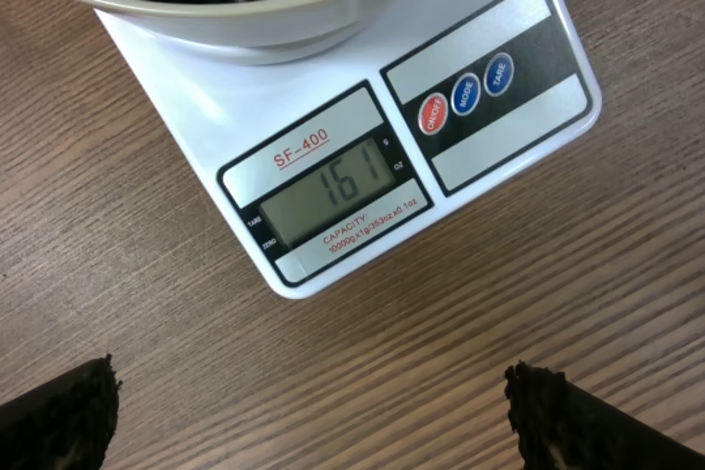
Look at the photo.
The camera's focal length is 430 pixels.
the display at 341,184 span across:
2 centimeters
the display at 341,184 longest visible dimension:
5 centimeters
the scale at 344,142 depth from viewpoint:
16 centimeters
